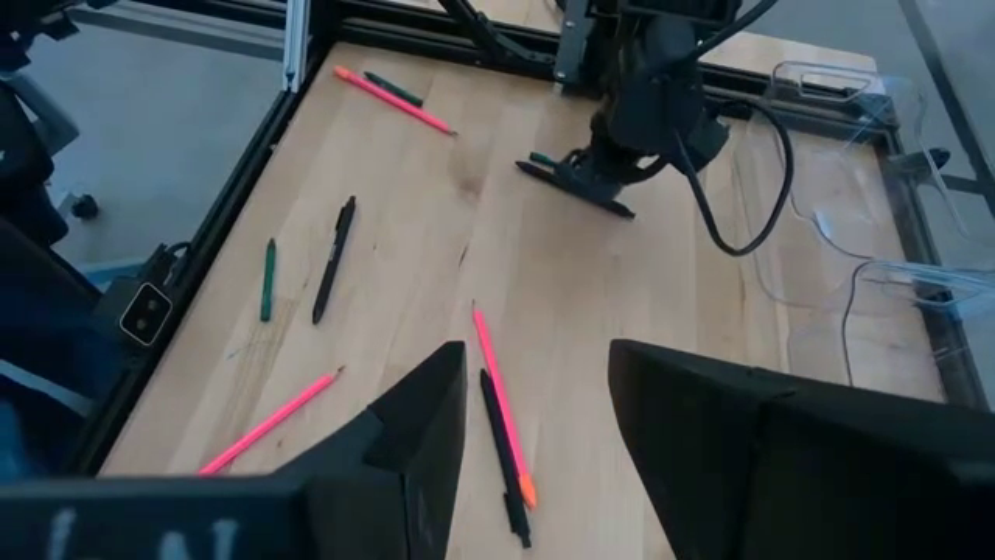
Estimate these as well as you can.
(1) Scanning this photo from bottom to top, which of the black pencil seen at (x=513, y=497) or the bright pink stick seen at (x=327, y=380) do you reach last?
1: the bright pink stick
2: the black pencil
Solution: 1
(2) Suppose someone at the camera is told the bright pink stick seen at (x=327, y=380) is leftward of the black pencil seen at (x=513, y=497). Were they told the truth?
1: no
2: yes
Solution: 2
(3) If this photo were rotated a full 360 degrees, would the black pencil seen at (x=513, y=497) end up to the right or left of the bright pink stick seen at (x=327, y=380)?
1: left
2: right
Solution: 2
